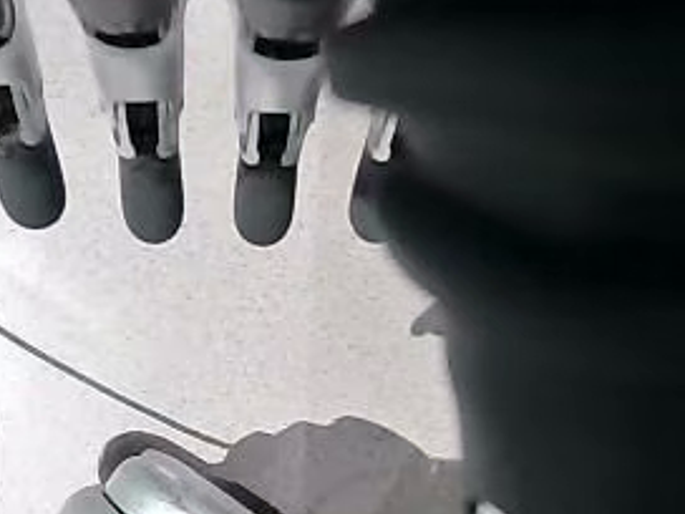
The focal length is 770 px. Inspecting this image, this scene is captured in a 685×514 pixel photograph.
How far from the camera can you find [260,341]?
63.4 centimetres

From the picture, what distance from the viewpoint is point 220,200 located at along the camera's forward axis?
0.652 meters

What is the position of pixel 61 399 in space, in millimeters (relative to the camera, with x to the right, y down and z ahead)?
(-225, 109, 585)

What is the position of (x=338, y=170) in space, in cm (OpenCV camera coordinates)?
(-0.7, -6.8, 68.0)

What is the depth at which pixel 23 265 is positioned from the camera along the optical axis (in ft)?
1.972

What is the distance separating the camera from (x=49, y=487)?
0.567 metres

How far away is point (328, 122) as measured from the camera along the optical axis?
687 millimetres

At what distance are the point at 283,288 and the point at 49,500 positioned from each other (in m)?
0.261

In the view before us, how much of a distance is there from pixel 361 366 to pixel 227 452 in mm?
132

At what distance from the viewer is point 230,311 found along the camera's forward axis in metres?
0.633

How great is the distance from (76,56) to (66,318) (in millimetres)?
209

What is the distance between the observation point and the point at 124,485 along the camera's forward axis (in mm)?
239

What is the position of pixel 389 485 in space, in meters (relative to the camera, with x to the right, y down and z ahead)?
(0.041, 0.187, 0.631)

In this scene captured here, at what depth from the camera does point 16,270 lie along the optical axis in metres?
0.599

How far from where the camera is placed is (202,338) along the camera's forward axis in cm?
62.3
